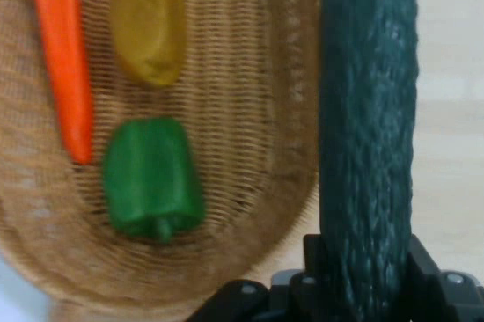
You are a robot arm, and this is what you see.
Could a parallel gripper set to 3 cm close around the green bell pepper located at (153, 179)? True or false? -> false
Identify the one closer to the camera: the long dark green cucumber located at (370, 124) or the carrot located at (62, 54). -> the long dark green cucumber
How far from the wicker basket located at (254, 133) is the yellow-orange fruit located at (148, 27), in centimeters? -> approx. 11.4 cm
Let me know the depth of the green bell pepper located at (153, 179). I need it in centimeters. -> approx. 36.6 cm
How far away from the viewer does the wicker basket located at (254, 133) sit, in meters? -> approx. 0.429 m
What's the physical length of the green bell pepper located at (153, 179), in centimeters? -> approx. 9.2 cm
